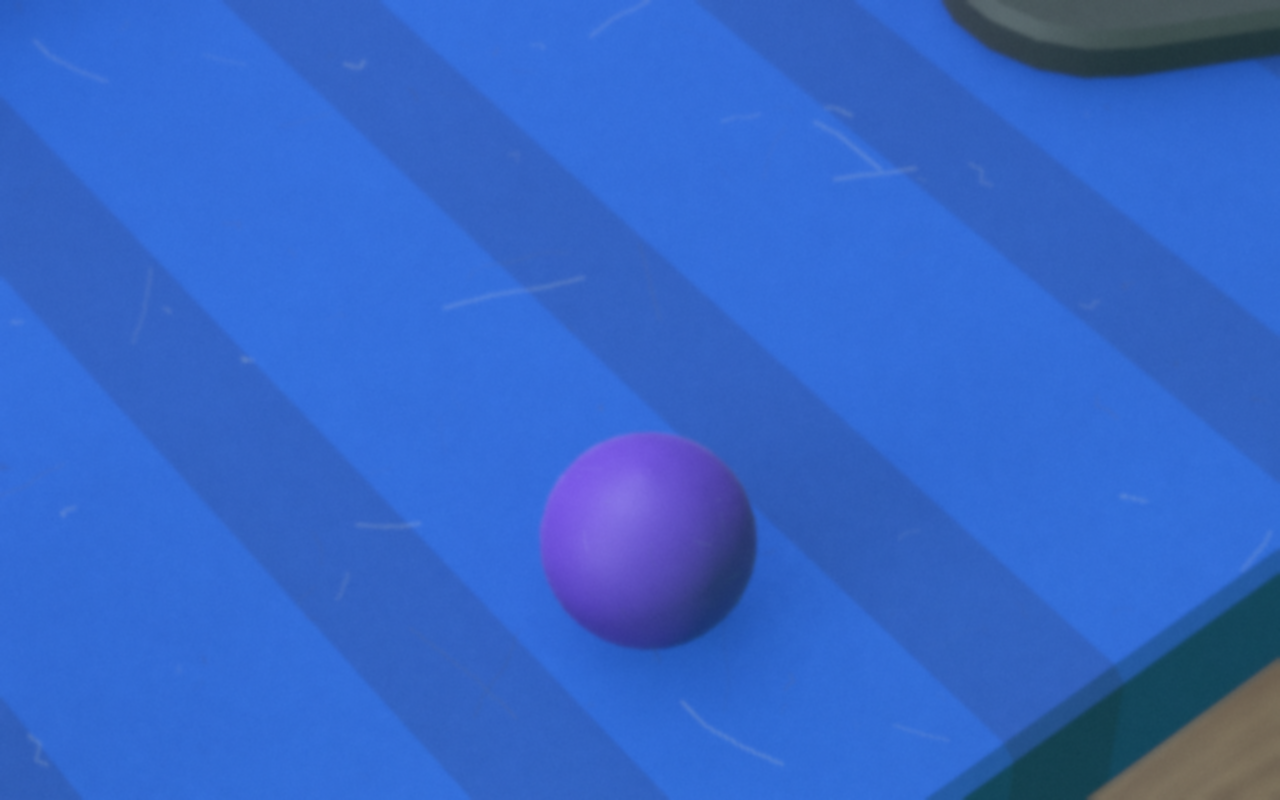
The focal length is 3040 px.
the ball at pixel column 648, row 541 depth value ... 37.6 cm.
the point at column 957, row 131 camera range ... 45.7 cm.
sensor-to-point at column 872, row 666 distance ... 39.3 cm.
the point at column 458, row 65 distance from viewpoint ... 46.9 cm.
